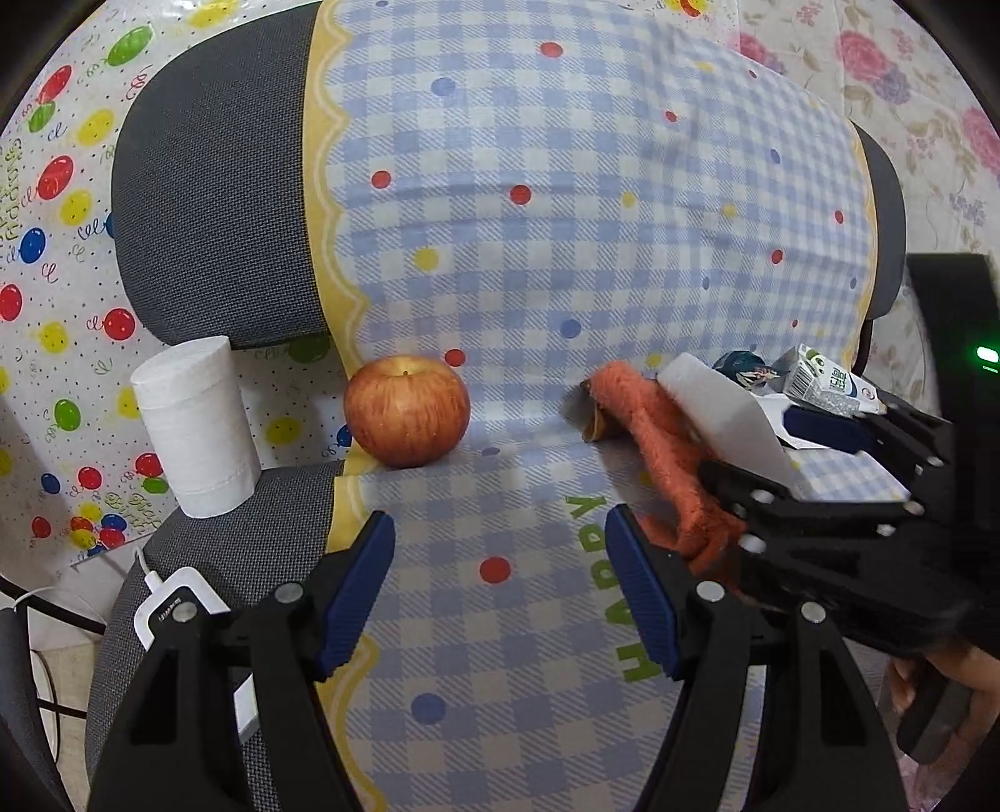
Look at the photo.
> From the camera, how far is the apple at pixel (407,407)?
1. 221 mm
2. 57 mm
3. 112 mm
1.
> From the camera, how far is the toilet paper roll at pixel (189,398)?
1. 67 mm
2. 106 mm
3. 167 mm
3.
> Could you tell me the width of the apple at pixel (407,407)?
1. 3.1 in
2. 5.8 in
1.
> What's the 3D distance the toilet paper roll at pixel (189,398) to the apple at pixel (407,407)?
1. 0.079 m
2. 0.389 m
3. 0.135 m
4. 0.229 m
3.
